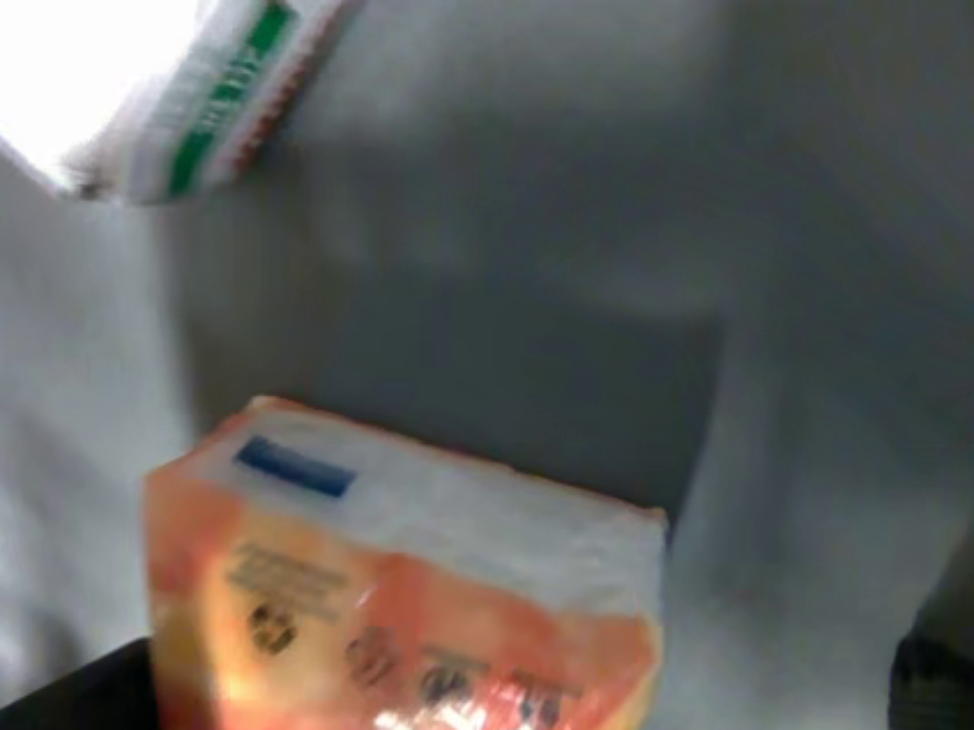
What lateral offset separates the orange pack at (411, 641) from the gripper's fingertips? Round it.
1 centimeter left or so.
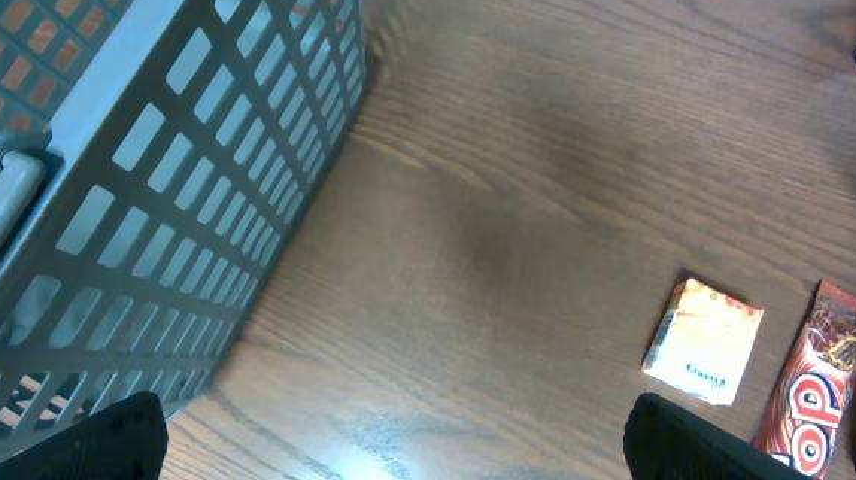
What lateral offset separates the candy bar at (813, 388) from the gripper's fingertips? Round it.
28 centimeters right or so.
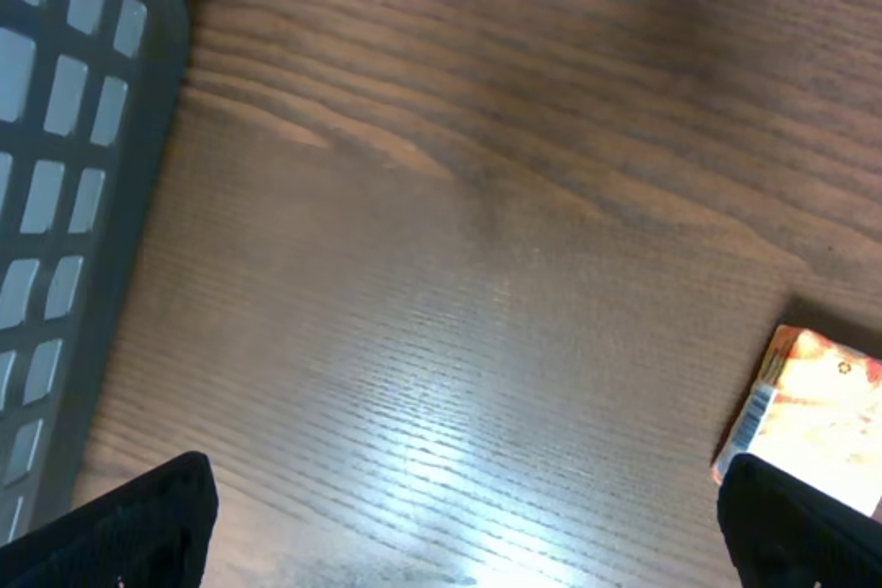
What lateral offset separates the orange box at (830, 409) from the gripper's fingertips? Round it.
14 centimeters right or so.
